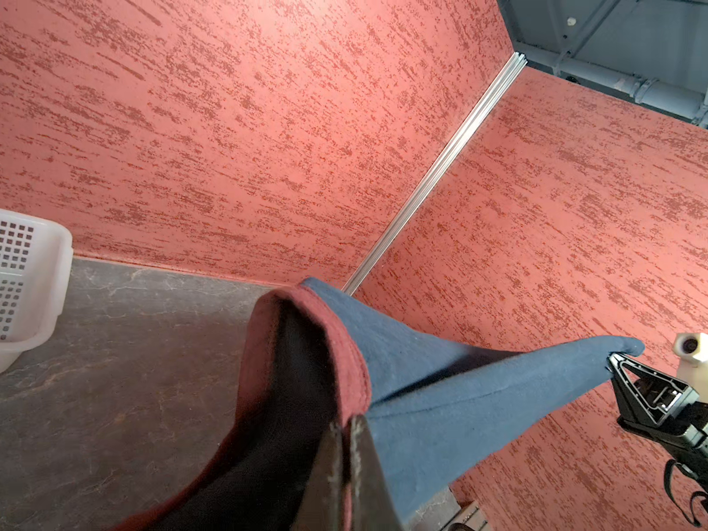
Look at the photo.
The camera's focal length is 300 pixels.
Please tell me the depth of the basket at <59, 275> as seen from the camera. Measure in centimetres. 45.2 cm.
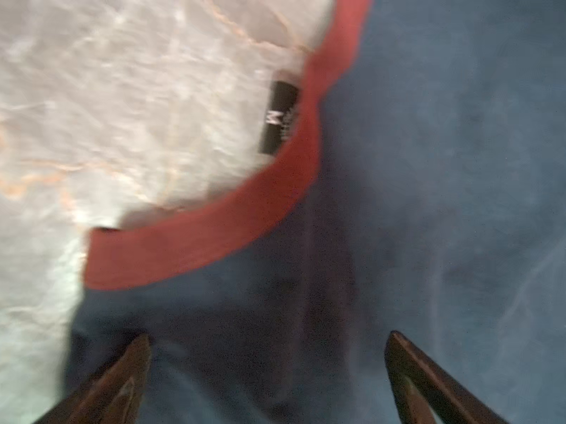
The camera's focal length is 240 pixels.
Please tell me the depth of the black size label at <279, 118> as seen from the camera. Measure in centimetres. 10.8 cm.
